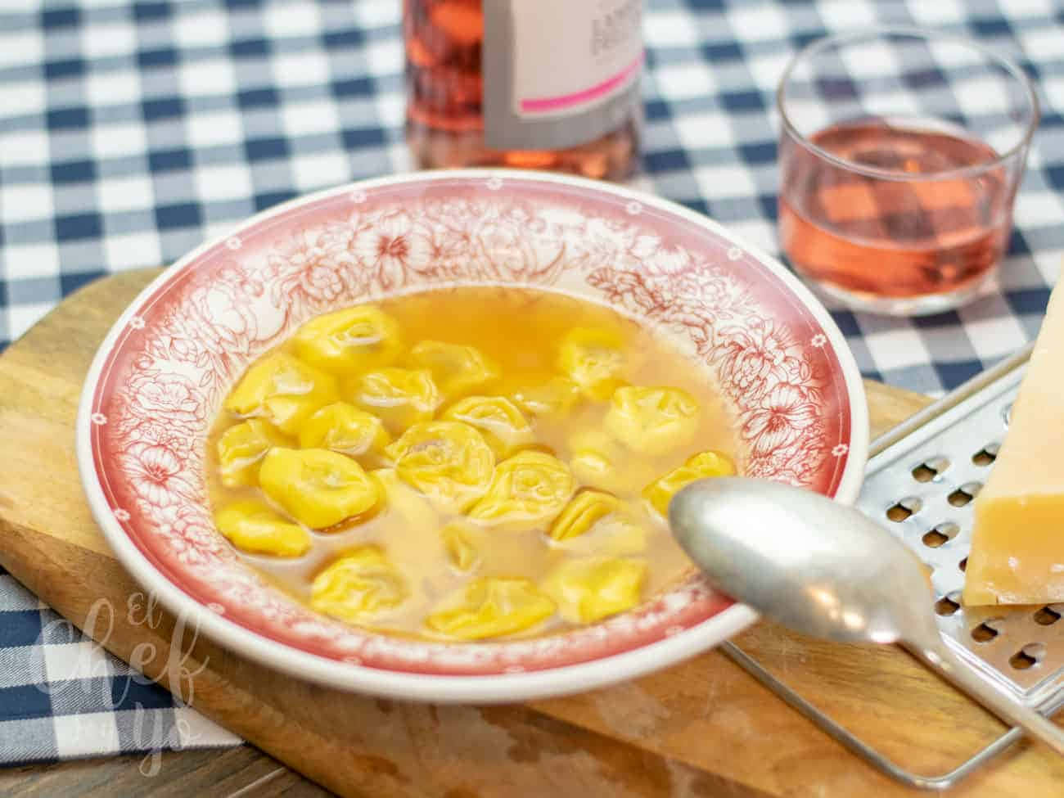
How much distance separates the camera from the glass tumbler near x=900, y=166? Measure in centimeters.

80.1

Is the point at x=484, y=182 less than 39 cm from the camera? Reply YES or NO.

NO

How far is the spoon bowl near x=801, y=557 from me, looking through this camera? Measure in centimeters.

56.3

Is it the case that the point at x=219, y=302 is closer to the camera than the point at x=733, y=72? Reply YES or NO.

YES

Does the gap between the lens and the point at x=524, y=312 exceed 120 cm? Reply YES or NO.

NO

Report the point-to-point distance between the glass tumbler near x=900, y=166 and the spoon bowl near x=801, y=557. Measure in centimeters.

27.4

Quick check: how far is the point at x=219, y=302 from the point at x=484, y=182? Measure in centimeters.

9.4

